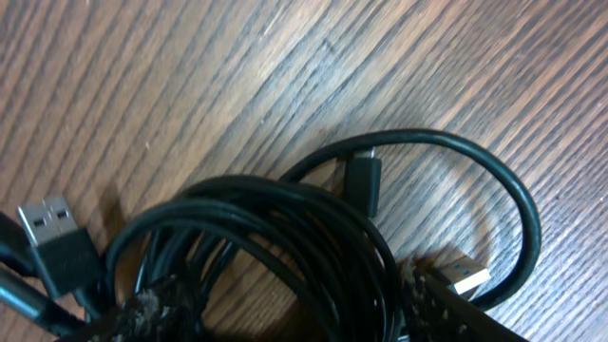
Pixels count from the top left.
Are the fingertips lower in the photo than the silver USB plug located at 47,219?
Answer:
Yes.
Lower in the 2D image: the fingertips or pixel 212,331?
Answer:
Pixel 212,331.
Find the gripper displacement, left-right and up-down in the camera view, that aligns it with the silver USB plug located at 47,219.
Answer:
7.8 centimeters to the left / 1.8 centimeters up.
